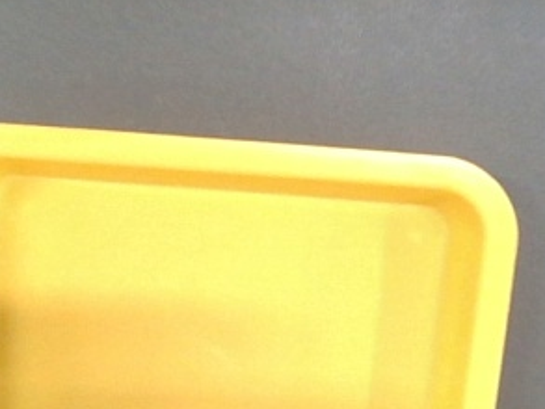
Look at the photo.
> What's the camera's distance to the yellow tray near 216,294?
(a) 13.5 inches
(b) 6.6 inches
a
> depth of the spot at 242,207
(a) 13.4 inches
(b) 20.7 inches
(c) 32.0 inches
(d) 8.6 inches
a
> How far from the camera would you say the spot at 341,21 is?
(a) 6.7 inches
(b) 13.2 inches
b
> In this picture, how far from the camera is the spot at 328,354?
(a) 13.6 inches
(b) 7.0 inches
a
> How much is the distance from the yellow tray near 216,294 to the spot at 382,45?
(a) 12.4 inches
(b) 5.4 inches
(c) 8.2 inches
(d) 18.8 inches
b
> Looking at this photo, what's the depth of the spot at 382,45?
(a) 59.6 inches
(b) 13.2 inches
(c) 6.2 inches
(d) 28.1 inches
b
> Work out how far the spot at 110,197 is from the camera's viewpoint.
(a) 13.3 inches
(b) 2.8 inches
(c) 6.1 inches
a
